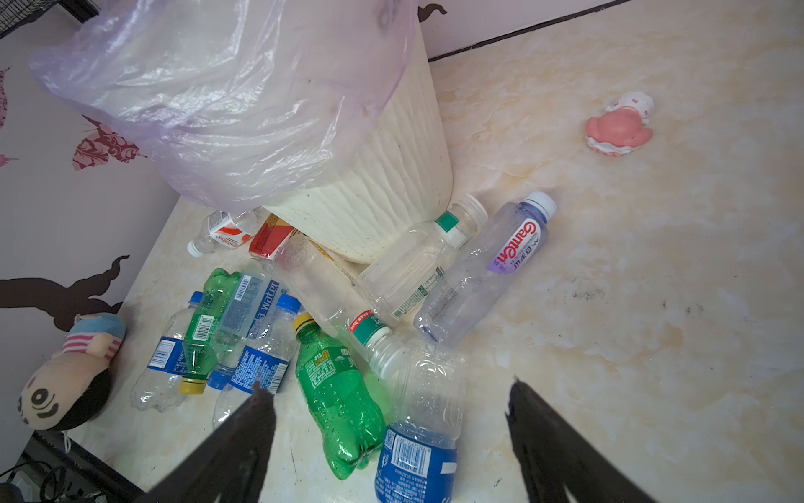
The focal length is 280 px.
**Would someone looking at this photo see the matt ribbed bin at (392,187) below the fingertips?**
No.

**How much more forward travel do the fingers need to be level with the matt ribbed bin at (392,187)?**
Approximately 8.0 inches.

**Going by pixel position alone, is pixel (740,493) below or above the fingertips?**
Below.

